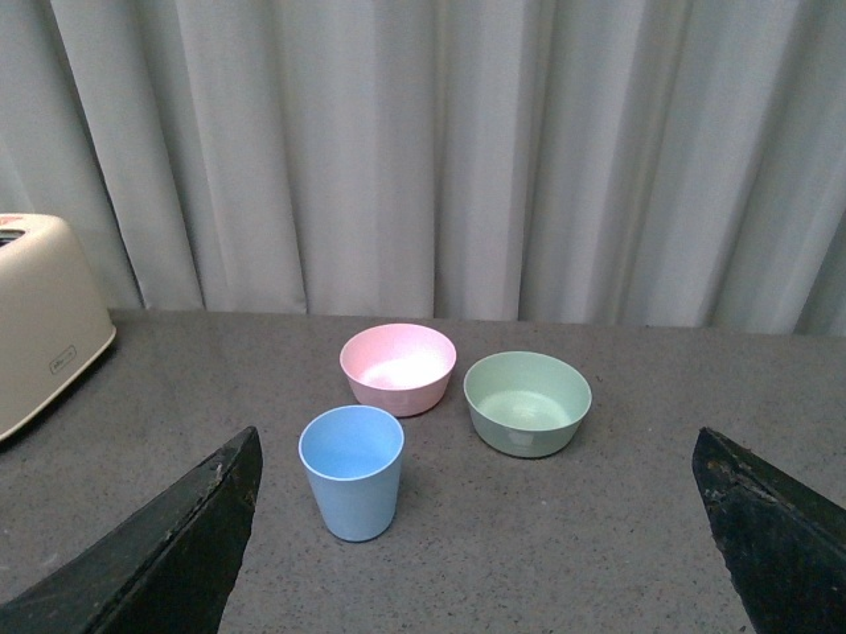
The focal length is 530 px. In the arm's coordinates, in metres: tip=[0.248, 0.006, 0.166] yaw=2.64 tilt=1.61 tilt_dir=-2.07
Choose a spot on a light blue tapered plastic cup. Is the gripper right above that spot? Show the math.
Light blue tapered plastic cup: pixel (350, 445)
Going straight down, the gripper lands: below the image
Error right in the image ≈ -0.075 m
Error up in the image ≈ 0.255 m
Image right, in the arm's axes = (cos(yaw), sin(yaw)) = (cos(2.64), sin(2.64)) = (-0.877, 0.481)
Image up, in the arm's axes = (-sin(yaw), cos(yaw)) = (-0.481, -0.877)
Move = error right × image right + error up × image up = -0.075 × (-0.877, 0.481) + 0.255 × (-0.481, -0.877) = (-0.057, -0.260) m
Goal = tip + move = (0.248, 0.006) + (-0.057, -0.260) = (0.191, -0.254) m
Distance to move = √((-0.057)² + (-0.260)²) = 0.266 m
Lined up (within 0.02 m)? 0.266 ≥ 0.02, so no
